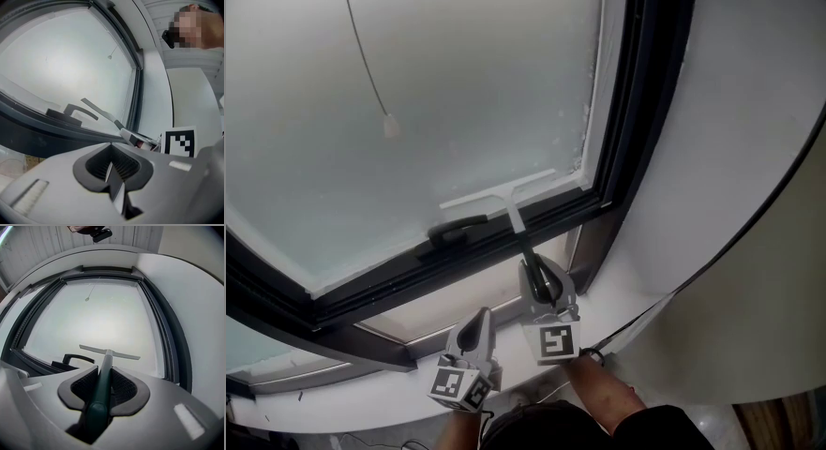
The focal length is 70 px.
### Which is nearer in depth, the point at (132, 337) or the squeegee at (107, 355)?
the squeegee at (107, 355)

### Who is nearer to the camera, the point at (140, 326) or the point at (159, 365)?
the point at (159, 365)

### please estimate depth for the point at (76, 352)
247 mm

